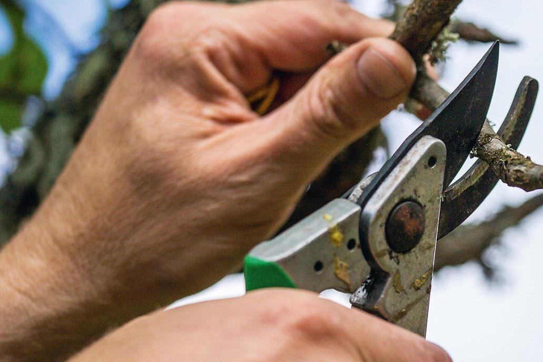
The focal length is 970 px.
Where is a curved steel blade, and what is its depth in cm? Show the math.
Location: (452, 122)
Edge pixels: (362, 205), (499, 44)
Apparent size = sqrt((499 - 362)**2 + (205 - 44)**2) = 211 px
True size ~ 7.5 cm
Depth = focal length * true size / apparent size = 970 * 7.5 / 211 = 34.5 cm
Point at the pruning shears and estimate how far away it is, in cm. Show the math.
Location: (398, 211)
Edge pixels: (247, 289), (532, 80)
Apparent size = sqrt((532 - 247)**2 + (289 - 80)**2) = 353 px
True size ~ 12.3 cm
Depth = focal length * true size / apparent size = 970 * 12.3 / 353 = 33.8 cm
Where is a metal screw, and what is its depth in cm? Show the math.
Location: (405, 226)
Edge pixels: (396, 251), (413, 201)
Apparent size = sqrt((413 - 396)**2 + (251 - 201)**2) = 53 px
True size ~ 1.8 cm
Depth = focal length * true size / apparent size = 970 * 1.8 / 53 = 32.9 cm
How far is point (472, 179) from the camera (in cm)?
35.1
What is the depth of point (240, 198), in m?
0.46
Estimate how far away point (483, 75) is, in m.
0.35
